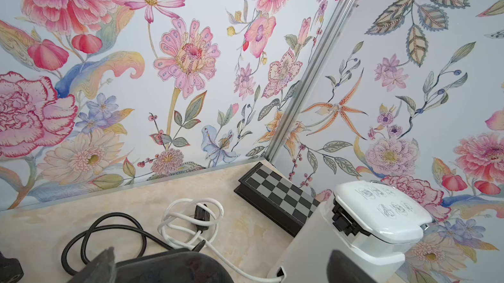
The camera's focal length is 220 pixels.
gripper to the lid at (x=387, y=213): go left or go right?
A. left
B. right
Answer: B
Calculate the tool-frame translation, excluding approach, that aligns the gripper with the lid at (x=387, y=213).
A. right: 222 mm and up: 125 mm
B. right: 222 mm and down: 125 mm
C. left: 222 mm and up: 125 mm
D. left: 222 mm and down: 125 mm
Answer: B
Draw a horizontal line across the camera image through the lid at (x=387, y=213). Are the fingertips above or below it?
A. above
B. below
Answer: B
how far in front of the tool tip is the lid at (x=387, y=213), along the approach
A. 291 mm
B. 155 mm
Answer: B
